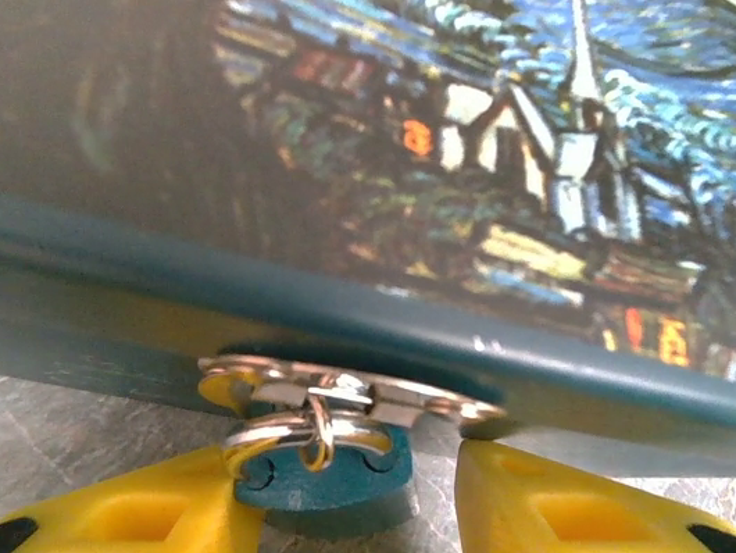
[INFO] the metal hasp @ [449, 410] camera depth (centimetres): 6.4
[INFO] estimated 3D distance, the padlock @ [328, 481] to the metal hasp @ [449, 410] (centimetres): 2.1
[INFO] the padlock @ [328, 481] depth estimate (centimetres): 7.4
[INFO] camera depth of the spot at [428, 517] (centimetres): 10.6
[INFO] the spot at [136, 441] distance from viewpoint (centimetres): 9.3
